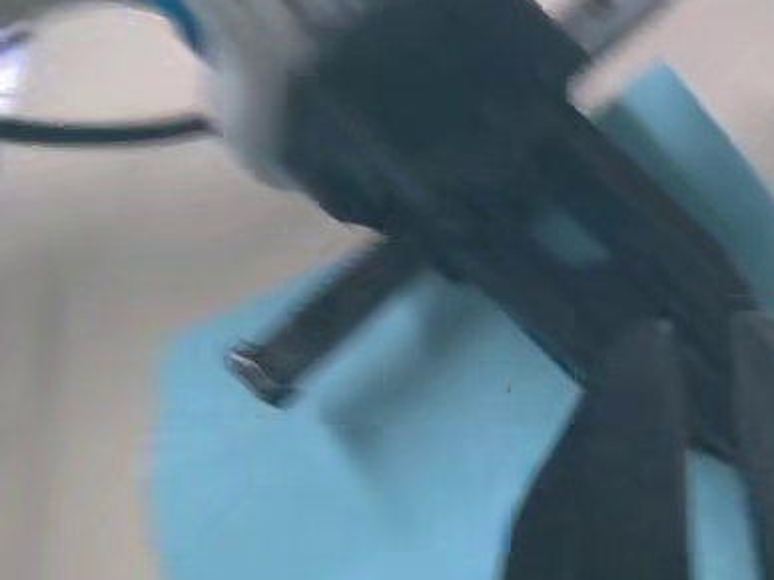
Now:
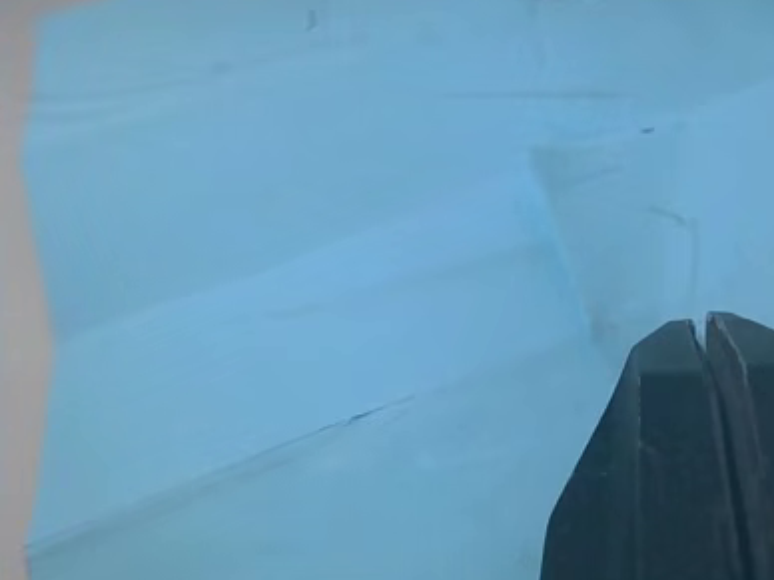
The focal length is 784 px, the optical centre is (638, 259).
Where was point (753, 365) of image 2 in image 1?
on the gripper
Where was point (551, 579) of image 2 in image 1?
on the gripper
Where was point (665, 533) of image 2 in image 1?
on the gripper
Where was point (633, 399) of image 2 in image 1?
on the gripper
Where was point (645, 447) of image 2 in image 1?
on the gripper
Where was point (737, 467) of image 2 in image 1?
on the gripper
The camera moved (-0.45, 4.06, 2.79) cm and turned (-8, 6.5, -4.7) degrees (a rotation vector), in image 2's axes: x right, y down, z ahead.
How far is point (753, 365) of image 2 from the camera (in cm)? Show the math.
Same point in image 1: it moves with the camera, so can't triangulate
Depth by eye: about 7.4 cm
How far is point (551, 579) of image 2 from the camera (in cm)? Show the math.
Same point in image 1: it moves with the camera, so can't triangulate
Depth by eye: about 6.3 cm
